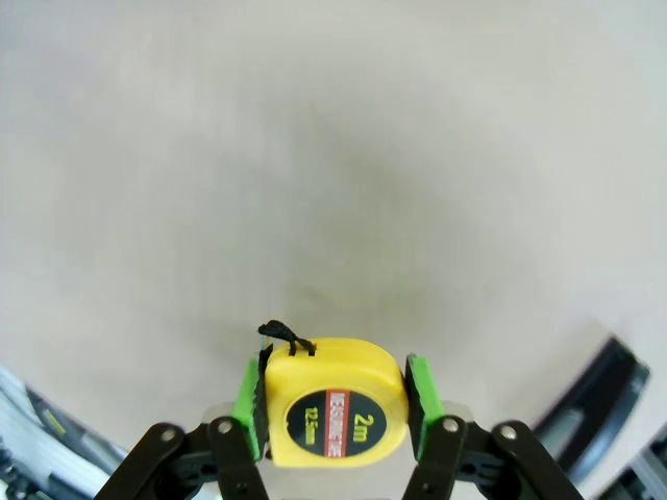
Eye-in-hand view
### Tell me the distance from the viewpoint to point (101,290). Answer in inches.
That's 7.2 inches.

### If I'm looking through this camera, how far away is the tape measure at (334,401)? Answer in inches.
The tape measure at (334,401) sits about 4.7 inches away.

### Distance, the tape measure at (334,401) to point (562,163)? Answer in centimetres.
Around 15.5 centimetres.

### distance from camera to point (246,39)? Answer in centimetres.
About 14.2 centimetres from the camera.

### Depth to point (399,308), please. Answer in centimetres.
Looks like 18.9 centimetres.

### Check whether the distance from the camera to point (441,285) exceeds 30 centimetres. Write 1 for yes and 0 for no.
0

